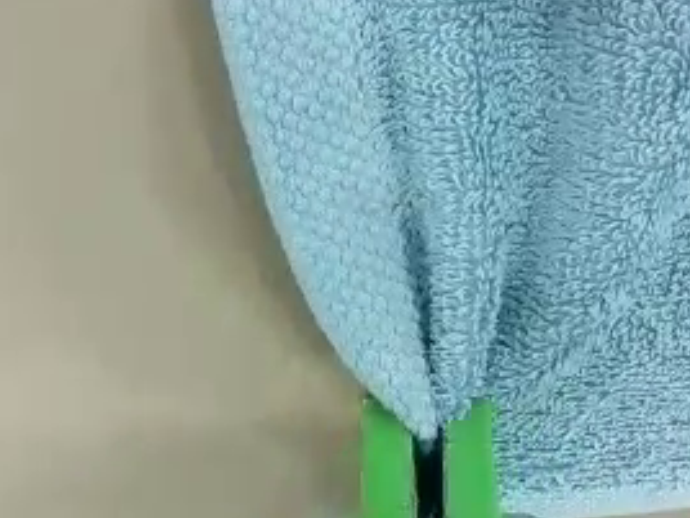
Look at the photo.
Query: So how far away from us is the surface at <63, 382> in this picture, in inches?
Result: about 6.0 inches
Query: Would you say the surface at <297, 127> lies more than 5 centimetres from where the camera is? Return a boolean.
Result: true
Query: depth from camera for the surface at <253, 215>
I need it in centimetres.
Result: about 14.0 centimetres
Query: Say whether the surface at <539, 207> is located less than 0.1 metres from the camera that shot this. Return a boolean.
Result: false
